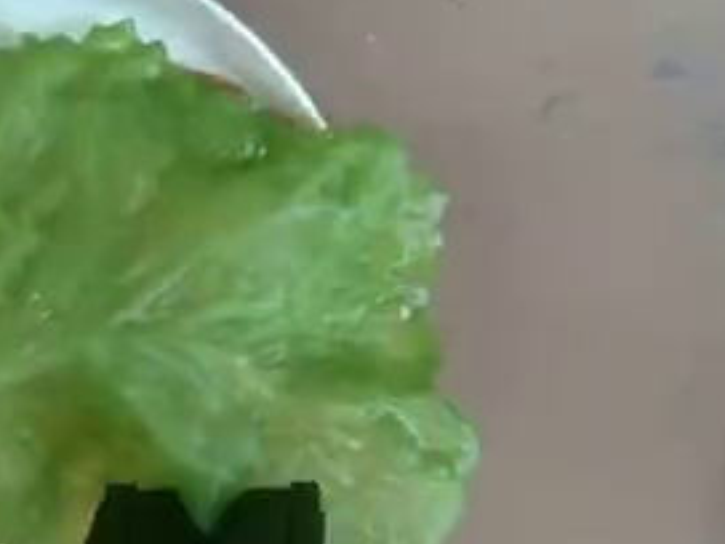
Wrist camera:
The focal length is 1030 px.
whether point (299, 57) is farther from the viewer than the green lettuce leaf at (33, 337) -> Yes
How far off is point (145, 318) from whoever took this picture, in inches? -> Approximately 5.5in
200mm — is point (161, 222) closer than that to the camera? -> Yes
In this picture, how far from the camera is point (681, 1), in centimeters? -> Approximately 26.1cm
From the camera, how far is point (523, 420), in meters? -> Approximately 0.292m
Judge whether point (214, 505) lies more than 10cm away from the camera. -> Yes
